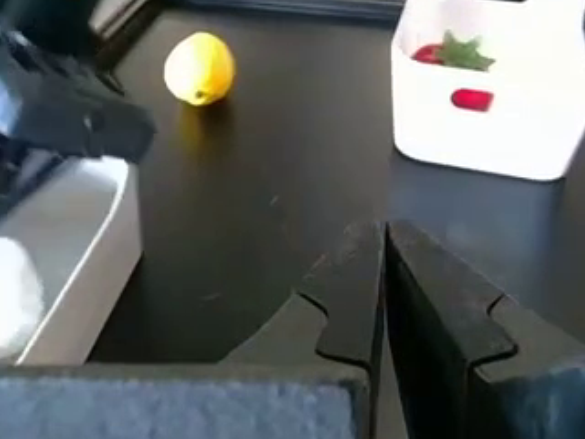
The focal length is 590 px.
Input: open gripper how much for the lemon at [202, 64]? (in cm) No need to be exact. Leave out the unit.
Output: 5
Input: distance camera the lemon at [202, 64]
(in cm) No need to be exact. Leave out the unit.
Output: 45
